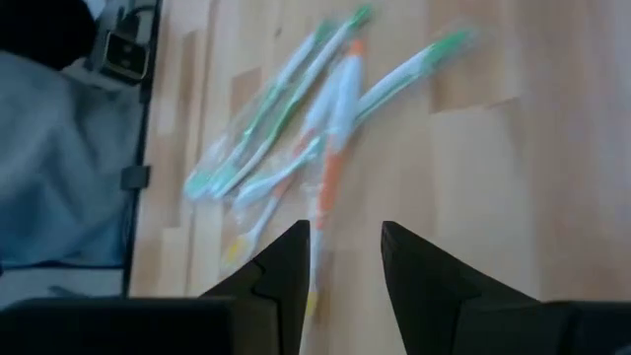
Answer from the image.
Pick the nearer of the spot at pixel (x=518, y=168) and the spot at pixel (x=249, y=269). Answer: the spot at pixel (x=249, y=269)
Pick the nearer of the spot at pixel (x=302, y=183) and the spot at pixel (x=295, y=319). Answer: the spot at pixel (x=295, y=319)
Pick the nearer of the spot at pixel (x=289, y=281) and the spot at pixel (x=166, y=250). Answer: the spot at pixel (x=289, y=281)
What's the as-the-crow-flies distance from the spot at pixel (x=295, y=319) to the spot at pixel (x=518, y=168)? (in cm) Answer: 13.7 cm
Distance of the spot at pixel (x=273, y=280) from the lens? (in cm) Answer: 6.5 cm
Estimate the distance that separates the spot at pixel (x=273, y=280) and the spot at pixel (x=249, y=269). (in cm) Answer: 0.7 cm
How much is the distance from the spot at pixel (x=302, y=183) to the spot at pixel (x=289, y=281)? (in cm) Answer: 16.3 cm
